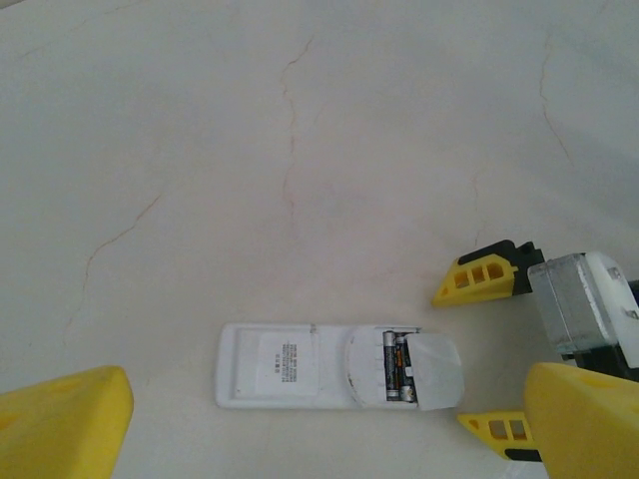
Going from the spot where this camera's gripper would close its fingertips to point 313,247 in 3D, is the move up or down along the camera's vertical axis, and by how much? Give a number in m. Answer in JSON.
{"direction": "up", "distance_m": 0.028}

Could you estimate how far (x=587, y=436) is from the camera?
0.07 meters

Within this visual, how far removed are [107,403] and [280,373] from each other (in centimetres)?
18.9

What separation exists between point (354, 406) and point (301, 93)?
277mm

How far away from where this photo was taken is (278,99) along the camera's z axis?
0.37 m

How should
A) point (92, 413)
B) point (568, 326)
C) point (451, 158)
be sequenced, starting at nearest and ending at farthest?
point (92, 413) < point (568, 326) < point (451, 158)

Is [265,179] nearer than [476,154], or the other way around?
[265,179]

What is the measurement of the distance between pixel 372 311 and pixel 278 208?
0.366 ft

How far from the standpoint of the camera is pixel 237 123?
1.152 feet

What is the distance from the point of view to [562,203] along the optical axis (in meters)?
0.34

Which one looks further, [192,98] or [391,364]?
[192,98]

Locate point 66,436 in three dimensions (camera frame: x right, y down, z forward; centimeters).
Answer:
(-4.7, 3.7, 7.3)

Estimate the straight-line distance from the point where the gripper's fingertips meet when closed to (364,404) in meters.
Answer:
0.18

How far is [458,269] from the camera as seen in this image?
0.909ft

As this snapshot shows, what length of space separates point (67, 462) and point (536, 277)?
210mm

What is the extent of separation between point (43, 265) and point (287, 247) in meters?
0.18

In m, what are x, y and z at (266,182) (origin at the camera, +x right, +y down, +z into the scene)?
(-0.045, -0.048, 0.329)

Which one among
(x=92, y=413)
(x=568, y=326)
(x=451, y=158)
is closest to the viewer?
(x=92, y=413)

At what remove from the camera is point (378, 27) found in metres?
0.42

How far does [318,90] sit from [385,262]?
18.3 cm

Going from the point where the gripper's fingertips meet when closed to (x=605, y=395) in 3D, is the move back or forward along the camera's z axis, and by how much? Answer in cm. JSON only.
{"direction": "back", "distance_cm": 2.1}

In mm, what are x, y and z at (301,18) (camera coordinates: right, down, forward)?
(-20, -234, 414)

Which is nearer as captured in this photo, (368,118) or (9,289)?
(9,289)

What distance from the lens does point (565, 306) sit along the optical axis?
0.19 meters

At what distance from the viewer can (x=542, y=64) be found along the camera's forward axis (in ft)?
1.36

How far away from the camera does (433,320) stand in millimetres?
292

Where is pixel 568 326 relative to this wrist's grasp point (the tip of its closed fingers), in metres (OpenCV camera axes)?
(0.118, 0.007, 0.093)
